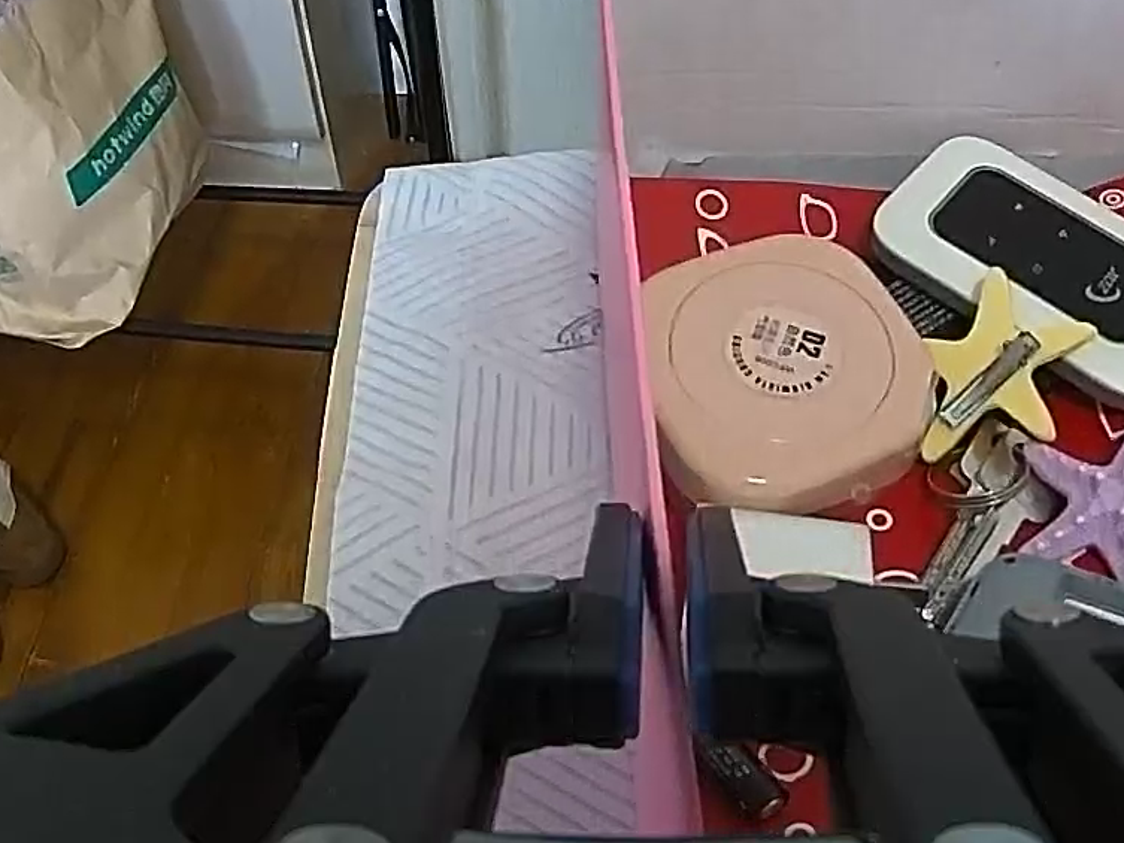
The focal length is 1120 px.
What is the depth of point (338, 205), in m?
1.319
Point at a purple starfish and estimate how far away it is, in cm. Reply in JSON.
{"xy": [1112, 506], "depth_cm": 25.4}
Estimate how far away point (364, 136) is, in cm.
135.1
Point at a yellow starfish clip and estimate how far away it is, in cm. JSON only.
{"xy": [988, 370], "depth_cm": 27.7}
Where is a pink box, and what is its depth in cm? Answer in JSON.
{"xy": [772, 41], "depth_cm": 31.9}
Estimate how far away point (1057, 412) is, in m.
0.284
